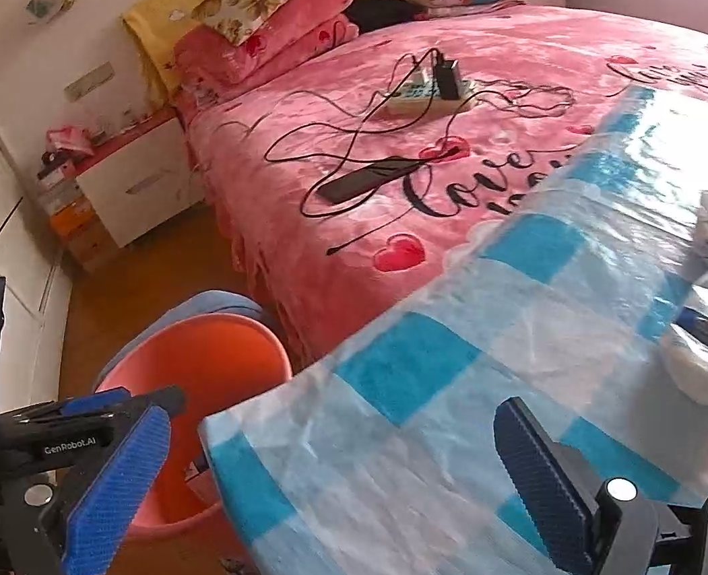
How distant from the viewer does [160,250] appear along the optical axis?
64.15 inches

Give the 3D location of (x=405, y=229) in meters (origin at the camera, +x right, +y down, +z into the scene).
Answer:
(0.054, -0.061, 0.436)

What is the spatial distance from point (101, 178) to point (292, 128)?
1122 millimetres

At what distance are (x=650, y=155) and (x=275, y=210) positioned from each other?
49.5 cm

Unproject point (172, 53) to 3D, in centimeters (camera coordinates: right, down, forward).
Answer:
(-81.5, -107.2, 154.3)

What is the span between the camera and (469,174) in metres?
0.508

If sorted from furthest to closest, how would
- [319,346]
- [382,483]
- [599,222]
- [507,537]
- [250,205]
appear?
1. [250,205]
2. [319,346]
3. [599,222]
4. [382,483]
5. [507,537]

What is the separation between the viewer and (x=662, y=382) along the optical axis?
0.482 feet

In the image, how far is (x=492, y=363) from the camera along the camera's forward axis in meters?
0.186

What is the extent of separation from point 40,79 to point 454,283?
216.2cm

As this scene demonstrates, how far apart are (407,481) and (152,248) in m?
1.788

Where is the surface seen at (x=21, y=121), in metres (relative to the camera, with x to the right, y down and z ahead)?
(-1.604, -0.821, 1.418)

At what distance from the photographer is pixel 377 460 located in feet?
0.543

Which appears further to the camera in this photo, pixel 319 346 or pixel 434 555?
pixel 319 346

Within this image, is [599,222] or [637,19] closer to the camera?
[599,222]

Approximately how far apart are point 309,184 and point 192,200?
1.308 meters

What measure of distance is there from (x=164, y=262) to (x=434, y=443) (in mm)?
1604

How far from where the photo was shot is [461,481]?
0.488 ft

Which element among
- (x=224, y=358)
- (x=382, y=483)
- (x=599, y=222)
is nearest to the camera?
(x=382, y=483)

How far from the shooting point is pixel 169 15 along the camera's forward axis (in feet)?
4.862

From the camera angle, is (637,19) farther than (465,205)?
Yes

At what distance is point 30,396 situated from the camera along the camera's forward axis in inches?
38.78

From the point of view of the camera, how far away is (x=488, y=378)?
18.0 centimetres
